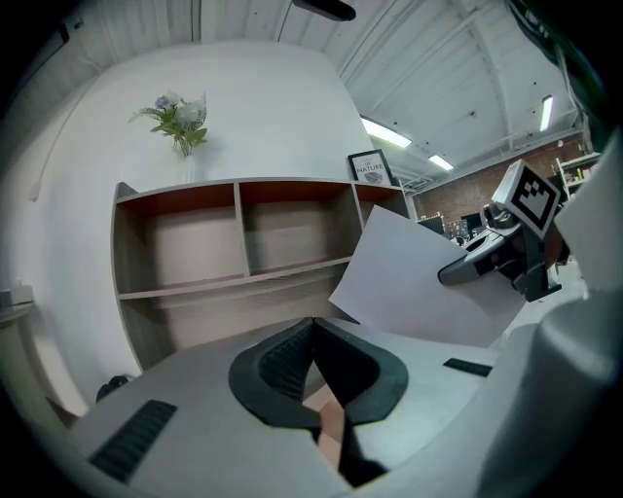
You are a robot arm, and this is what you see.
In camera coordinates, the sheet at (418, 282) has a depth of 20.3 cm.
In camera coordinates, the spot at (276, 161) has a depth of 47.8 cm.
In camera coordinates, the spot at (270, 296) has a depth of 41.3 cm.
In camera coordinates, the spot at (439, 195) has a depth of 431.4 cm.
In camera coordinates, the spot at (241, 269) has a depth of 40.1 cm.
In camera coordinates, the spot at (220, 282) has a depth of 26.2 cm.
Seen from the camera, the spot at (297, 136) lies at a depth of 52.2 cm.
From the look of it, the spot at (326, 287) is 48.2 cm from the camera.
